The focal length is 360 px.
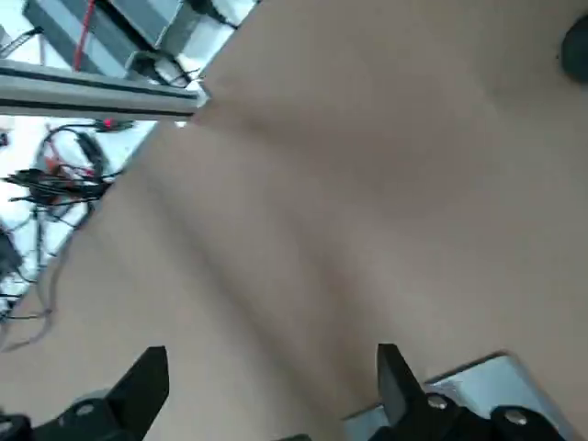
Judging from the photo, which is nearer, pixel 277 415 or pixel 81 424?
pixel 81 424

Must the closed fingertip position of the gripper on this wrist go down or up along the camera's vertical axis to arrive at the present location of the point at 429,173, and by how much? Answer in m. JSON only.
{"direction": "up", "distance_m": 0.121}

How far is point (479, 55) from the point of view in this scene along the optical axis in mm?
425

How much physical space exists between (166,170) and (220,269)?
0.205 m

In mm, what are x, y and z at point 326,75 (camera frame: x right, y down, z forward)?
(44, -206, 500)

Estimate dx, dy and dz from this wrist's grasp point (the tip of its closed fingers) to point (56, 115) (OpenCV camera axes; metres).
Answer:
(-0.255, -0.173, 0.234)

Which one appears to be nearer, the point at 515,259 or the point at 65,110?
the point at 65,110

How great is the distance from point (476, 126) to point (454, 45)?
10.2 cm

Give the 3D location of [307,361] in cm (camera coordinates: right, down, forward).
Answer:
(2.1, 24.6, 62.6)

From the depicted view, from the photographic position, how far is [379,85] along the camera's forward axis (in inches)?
18.75

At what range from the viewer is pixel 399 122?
1.567 feet

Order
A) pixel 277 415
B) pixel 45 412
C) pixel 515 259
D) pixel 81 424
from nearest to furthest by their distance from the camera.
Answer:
1. pixel 81 424
2. pixel 515 259
3. pixel 277 415
4. pixel 45 412

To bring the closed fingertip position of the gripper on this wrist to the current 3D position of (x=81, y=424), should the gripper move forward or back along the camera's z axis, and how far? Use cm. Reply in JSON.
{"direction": "back", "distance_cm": 6.6}

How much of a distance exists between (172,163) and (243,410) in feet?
1.658

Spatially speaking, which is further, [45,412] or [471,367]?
[45,412]

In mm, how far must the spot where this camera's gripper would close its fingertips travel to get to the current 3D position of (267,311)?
491

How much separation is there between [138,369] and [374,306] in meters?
0.476

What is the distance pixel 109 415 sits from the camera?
96mm

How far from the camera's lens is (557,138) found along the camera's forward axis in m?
0.415

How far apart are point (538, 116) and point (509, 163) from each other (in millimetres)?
60

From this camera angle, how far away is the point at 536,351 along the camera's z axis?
0.478 m

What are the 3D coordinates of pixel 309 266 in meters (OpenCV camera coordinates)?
(0.023, 0.073, 0.581)

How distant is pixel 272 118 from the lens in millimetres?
546

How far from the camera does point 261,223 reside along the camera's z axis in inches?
23.46

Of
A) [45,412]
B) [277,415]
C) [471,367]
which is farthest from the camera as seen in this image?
[45,412]

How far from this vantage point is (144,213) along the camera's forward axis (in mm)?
691

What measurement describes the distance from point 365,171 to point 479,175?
0.148 metres
